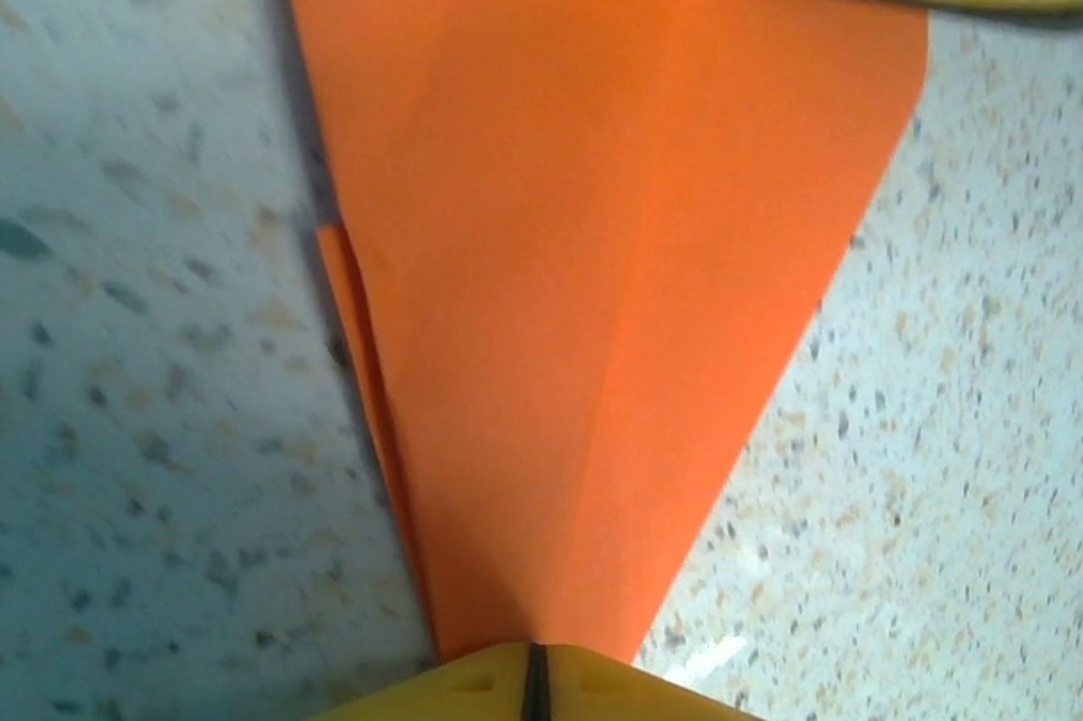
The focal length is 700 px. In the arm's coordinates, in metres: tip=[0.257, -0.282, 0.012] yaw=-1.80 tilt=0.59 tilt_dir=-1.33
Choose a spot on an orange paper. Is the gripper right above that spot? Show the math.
Orange paper: pixel (604, 196)
Where the gripper would land: (527, 671)
Gap right in the image ~ 0.011 m
Gap up in the image ~ 0.063 m
Image right, in the arm's axes = (cos(yaw), sin(yaw)) = (cos(-1.80), sin(-1.80)) = (-0.227, -0.974)
Image up, in the arm's axes = (-sin(yaw), cos(yaw)) = (0.974, -0.227)
Move = gap right * image right + gap up * image up = 0.011 * (-0.227, -0.974) + 0.063 * (0.974, -0.227) = (0.059, -0.025) m
Goal = tip + move = (0.257, -0.282) + (0.059, -0.025) = (0.316, -0.307) m
Length of the move = sqrt(0.059**2 + (-0.025)**2) = 0.064 m
Lined up (within 0.02 m)? 0.064 >= 0.02, so no
